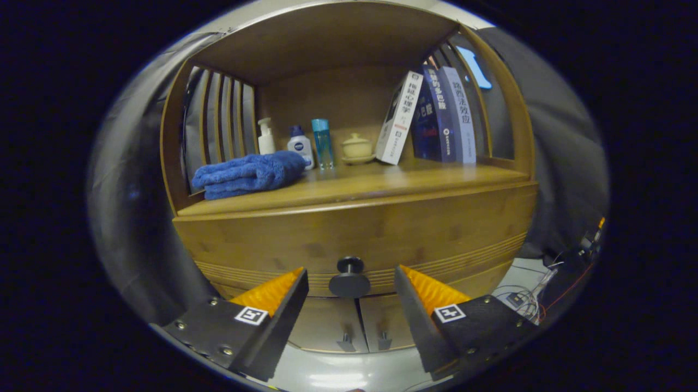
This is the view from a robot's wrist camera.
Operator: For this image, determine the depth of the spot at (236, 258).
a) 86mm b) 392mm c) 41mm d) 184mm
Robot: d
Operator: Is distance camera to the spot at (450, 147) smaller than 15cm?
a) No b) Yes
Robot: a
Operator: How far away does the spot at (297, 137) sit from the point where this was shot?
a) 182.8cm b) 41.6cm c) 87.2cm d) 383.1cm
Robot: b
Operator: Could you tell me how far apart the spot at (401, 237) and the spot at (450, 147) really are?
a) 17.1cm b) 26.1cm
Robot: b
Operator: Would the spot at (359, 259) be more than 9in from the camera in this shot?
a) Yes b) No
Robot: b
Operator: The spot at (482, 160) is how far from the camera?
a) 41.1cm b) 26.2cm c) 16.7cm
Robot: b
